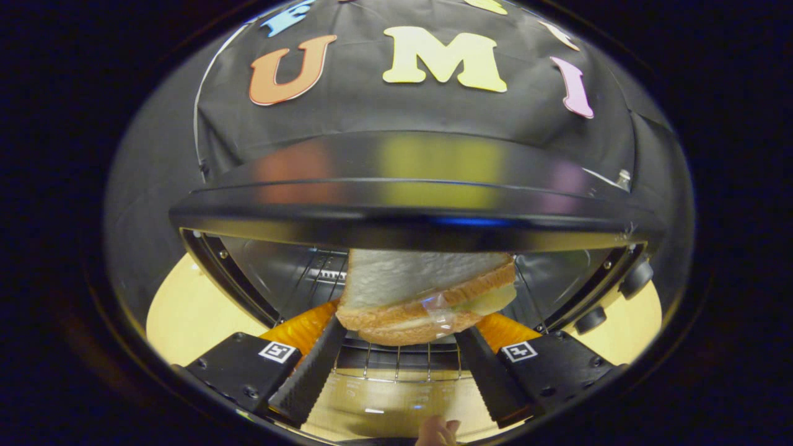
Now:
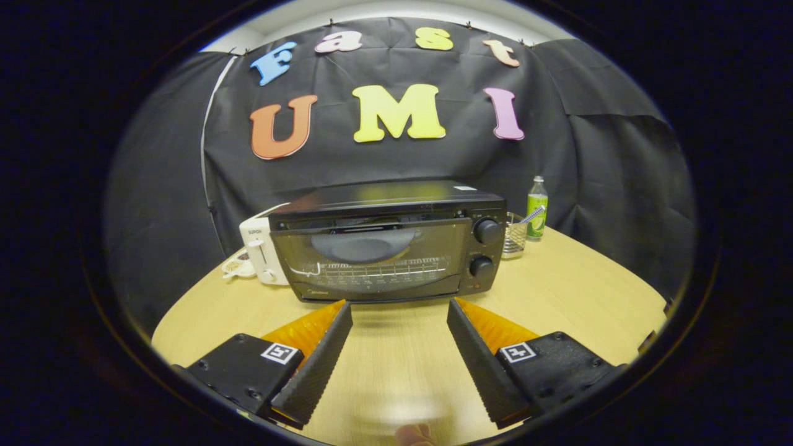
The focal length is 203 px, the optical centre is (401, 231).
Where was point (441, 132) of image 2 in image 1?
[501, 86]
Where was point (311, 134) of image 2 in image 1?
[324, 73]
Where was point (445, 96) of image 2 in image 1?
[505, 51]
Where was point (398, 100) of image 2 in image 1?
[445, 43]
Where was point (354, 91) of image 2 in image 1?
[387, 31]
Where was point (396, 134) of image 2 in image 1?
[442, 78]
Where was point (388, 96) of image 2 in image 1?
[431, 38]
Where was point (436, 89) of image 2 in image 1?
[493, 42]
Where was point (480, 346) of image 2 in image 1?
on the gripper
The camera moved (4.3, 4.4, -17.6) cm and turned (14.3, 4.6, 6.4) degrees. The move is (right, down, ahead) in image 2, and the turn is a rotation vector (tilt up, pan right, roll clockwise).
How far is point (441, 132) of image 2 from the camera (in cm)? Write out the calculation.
Match in image 1: (501, 86)
Lens distortion: too large to triangulate
Estimated depth ~ 65.3 cm
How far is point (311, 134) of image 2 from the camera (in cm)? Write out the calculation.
Match in image 1: (324, 73)
Lens distortion: too large to triangulate
Estimated depth ~ 61.3 cm
